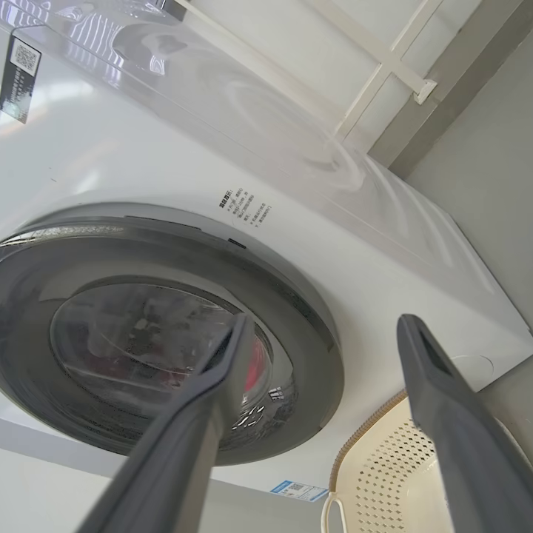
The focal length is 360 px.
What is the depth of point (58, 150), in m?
0.329
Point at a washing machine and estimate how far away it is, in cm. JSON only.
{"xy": [118, 200], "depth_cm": 36.2}
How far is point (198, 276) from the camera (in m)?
0.382
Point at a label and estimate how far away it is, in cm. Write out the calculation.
Position in the image: (22, 61)
Edge pixels: (11, 115), (26, 44)
Size in pixels = sqrt((26 - 11)^2 + (115 - 44)^2) = 73 px
Real size ≈ 6.1 cm
Depth = focal length * real size / size in pixels = 360 * 6.1 / 73 = 30.1 cm
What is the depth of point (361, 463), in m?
0.621
